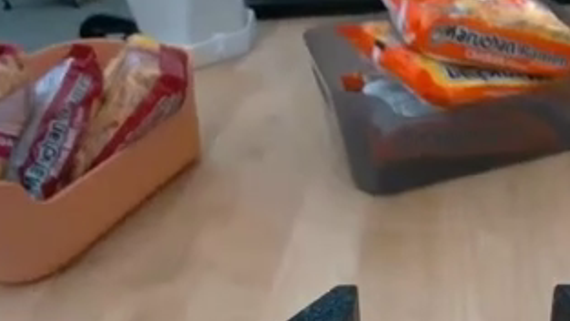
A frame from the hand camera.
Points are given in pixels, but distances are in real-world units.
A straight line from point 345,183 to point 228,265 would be four inches long.
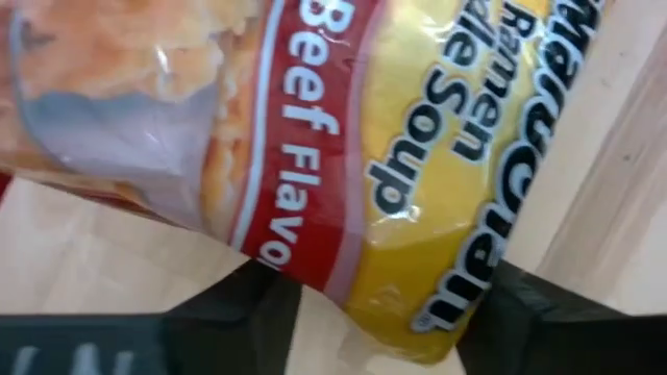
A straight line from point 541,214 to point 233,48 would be four inches long.
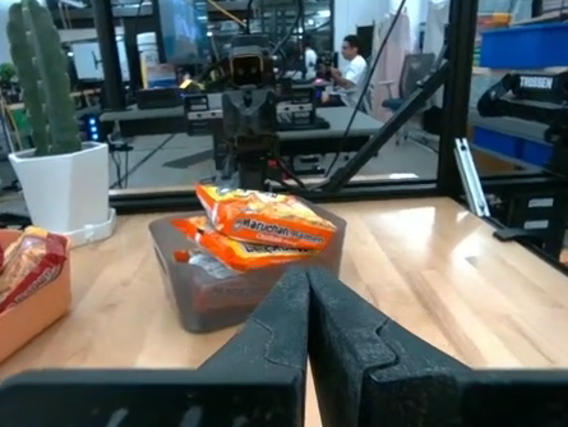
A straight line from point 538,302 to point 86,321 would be nineteen inches long.
